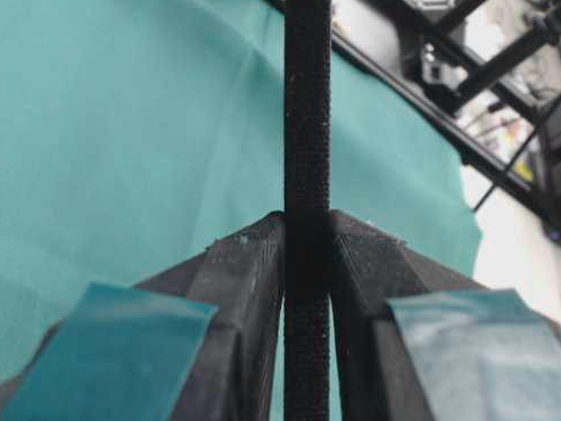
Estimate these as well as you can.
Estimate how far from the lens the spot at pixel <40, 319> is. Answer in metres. 0.339 m
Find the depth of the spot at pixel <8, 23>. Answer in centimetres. 42.1 cm
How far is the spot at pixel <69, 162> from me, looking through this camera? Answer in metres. 0.400 m
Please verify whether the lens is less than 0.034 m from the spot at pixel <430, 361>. No
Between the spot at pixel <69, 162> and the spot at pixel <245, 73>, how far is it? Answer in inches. 7.5 in
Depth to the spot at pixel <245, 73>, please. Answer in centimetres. 54.8 cm
